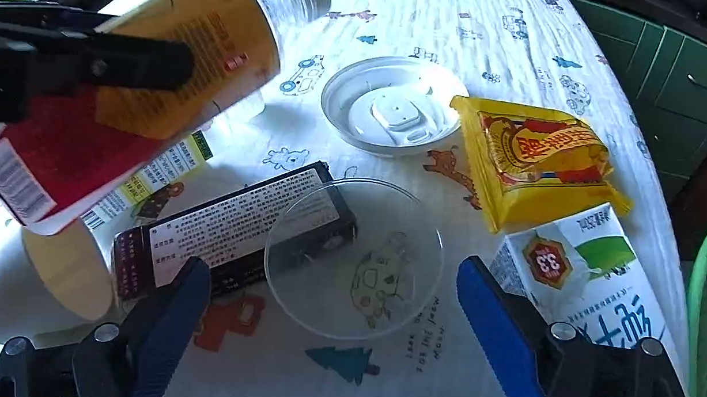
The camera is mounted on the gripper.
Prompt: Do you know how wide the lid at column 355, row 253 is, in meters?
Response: Roughly 0.087 m

